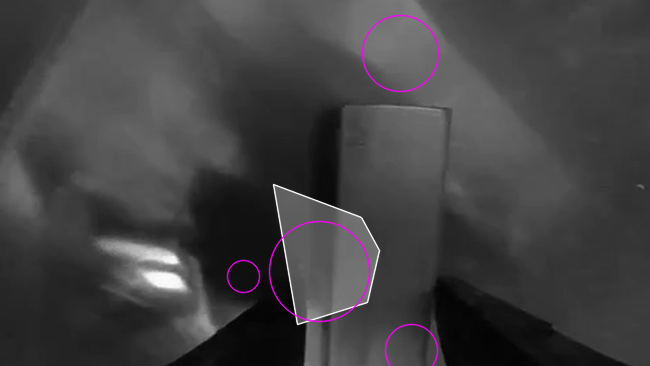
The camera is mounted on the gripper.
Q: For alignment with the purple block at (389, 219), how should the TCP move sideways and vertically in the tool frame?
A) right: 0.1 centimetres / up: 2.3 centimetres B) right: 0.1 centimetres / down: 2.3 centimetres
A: A
